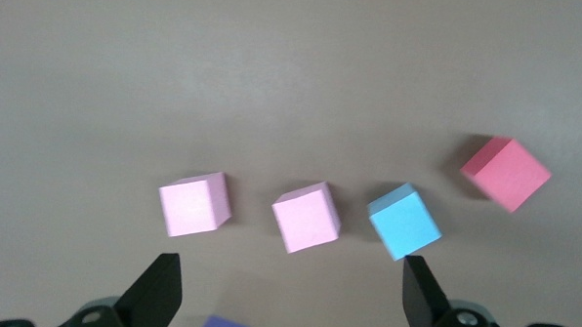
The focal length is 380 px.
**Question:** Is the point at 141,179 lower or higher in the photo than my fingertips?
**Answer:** higher

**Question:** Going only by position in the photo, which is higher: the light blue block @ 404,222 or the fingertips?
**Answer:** the light blue block @ 404,222

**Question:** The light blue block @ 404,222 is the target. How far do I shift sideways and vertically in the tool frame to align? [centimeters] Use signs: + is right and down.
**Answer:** 11.2, 6.2

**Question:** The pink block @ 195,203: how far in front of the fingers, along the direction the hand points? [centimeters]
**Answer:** 29.2

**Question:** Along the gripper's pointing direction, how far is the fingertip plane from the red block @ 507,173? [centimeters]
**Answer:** 25.6

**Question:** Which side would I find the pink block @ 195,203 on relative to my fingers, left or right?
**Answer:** left

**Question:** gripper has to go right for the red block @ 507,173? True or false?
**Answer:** true

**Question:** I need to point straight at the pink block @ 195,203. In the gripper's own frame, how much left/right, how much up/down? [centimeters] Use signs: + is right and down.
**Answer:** -13.6, 4.8

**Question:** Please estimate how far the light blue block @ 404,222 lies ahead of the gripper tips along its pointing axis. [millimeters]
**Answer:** 264

